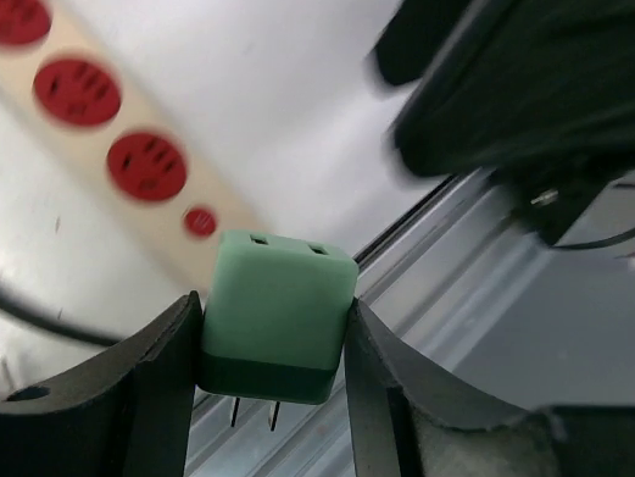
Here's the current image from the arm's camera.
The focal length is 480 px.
In this picture, how far from the camera is the pale green plug near [276, 317] in meters? Round it.
0.13 meters

Let me check the distance from point [524, 251] to the pale green plug near [276, 317]. (Unit: meters) Round it.
0.27 meters

does the camera sit more than 0.039 meters from point [616, 35]
yes

